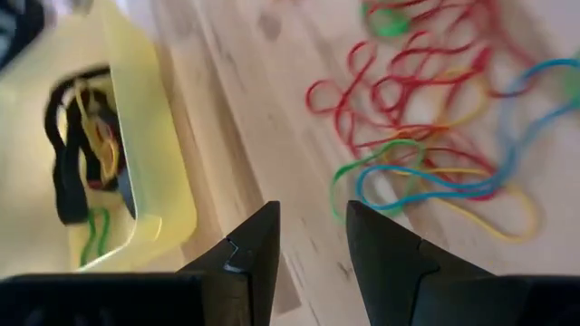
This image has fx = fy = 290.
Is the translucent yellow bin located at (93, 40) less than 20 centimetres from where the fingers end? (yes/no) No.
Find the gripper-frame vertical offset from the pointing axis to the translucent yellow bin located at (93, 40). Up 7.6 centimetres.
